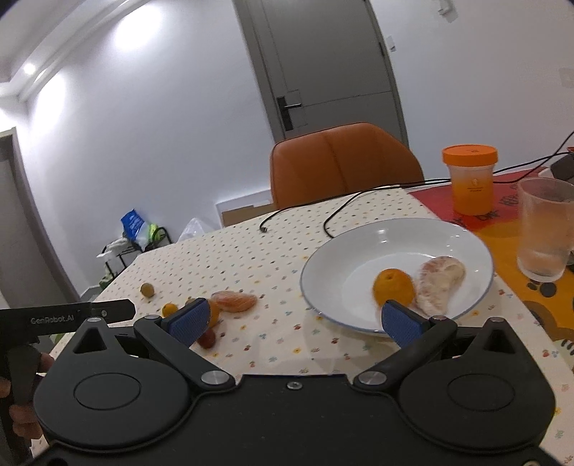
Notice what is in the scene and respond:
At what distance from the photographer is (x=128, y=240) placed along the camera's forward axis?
1.814m

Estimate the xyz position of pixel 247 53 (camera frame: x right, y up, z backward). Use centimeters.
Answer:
(-30.9, 119.5, -143.4)

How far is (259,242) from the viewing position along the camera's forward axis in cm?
49.7

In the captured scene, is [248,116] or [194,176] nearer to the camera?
[248,116]

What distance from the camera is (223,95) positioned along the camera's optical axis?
61.05 inches

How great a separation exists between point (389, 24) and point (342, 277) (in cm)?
167.0

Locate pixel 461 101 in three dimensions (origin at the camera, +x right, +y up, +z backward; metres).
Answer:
(0.711, 0.577, -0.869)

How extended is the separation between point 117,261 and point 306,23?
2.374 metres

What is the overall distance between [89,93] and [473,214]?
8.310 feet

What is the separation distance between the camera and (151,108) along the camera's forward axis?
61.45 inches

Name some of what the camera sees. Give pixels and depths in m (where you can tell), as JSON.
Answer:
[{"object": "white plate", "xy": [359, 247], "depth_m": 0.340}, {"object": "orange", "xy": [393, 287], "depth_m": 0.232}, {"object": "orange-lidded jar", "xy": [470, 179], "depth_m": 0.351}, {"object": "pale peeled segment", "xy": [440, 281], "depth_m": 0.236}, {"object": "ribbed glass", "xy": [545, 229]}]

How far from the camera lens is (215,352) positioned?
25.8cm

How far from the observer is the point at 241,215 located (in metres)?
1.818

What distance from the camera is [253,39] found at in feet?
4.560

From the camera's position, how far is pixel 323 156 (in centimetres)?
75.1

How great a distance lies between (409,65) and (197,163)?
1.512 m

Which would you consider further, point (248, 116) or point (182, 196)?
point (182, 196)

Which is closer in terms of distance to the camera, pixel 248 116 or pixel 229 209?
pixel 248 116
